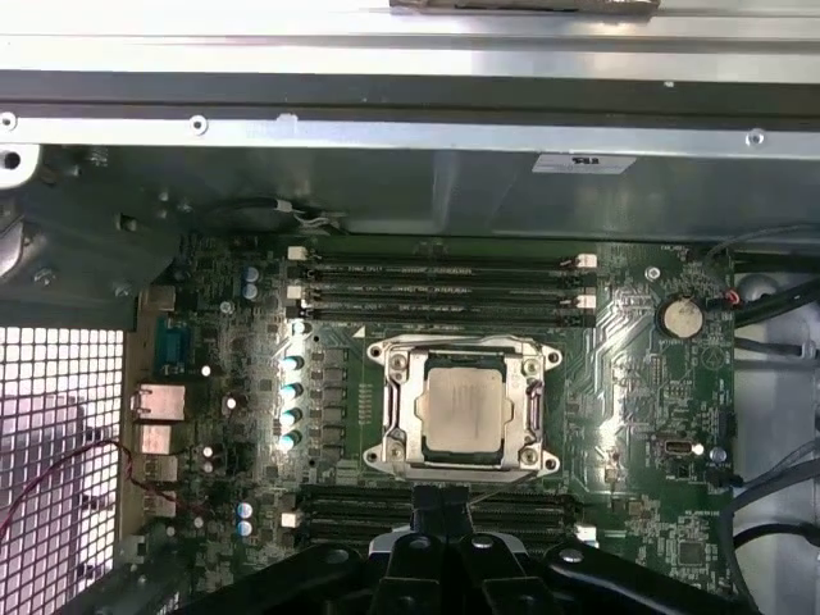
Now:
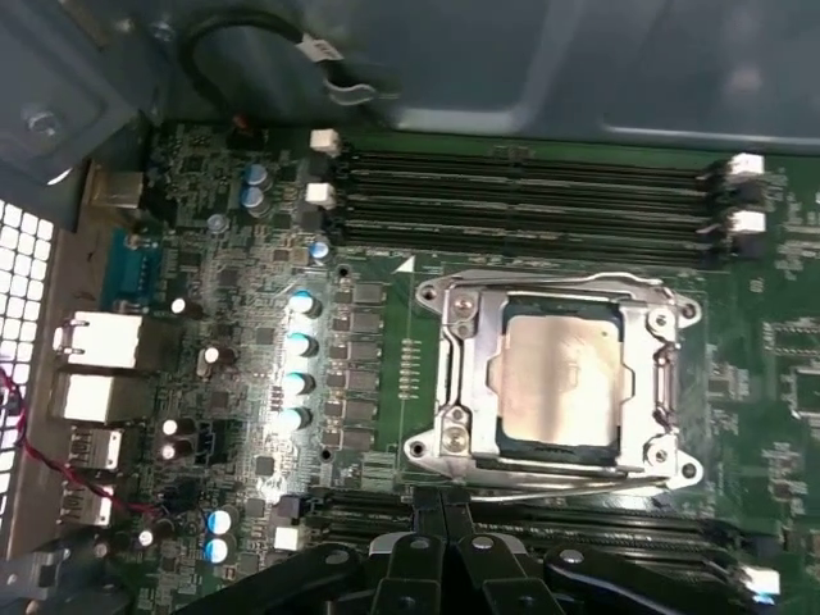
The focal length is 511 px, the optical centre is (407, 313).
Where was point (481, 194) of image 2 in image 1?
[409, 280]
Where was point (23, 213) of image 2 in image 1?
[107, 332]
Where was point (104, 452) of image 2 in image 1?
[167, 470]
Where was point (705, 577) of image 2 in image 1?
[558, 531]
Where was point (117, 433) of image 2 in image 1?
[174, 458]
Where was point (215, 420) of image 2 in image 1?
[237, 444]
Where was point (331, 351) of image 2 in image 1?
[311, 394]
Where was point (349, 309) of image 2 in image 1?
[321, 365]
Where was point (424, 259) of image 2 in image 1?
[372, 327]
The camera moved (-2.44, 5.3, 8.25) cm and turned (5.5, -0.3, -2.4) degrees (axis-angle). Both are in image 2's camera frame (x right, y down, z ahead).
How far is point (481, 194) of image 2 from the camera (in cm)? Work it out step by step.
Match in image 1: (409, 280)
Lens distortion: small
Corrected for the turn = (409, 280) rotated by (-5.5, 0.3, 2.4) degrees = (412, 329)
Disparity in y = 329 - 194 = 135 px
Pixels from centre = 329 - 313 = 16 px
Depth = (focal length · move down - pixels from centre · move ahead) / disparity = (511 · 5.3 - 16 · 8.25) / 135 = (2708.3 - 132) / 135 = 2576.3 / 135 = 19.1 cm
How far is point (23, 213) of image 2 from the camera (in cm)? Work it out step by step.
Match in image 1: (107, 332)
Lens distortion: small
Corrected for the turn = (107, 332) rotated by (-5.5, 0.3, 2.4) degrees = (107, 369)
Disparity in y = 369 - 213 = 156 px
Pixels from centre = 369 - 313 = 56 px
Depth = (focal length · move down - pixels from centre · move ahead) / disparity = (511 · 5.3 - 56 · 8.25) / 156 = (2708.3 - 462) / 156 = 2246.3 / 156 = 14.4 cm
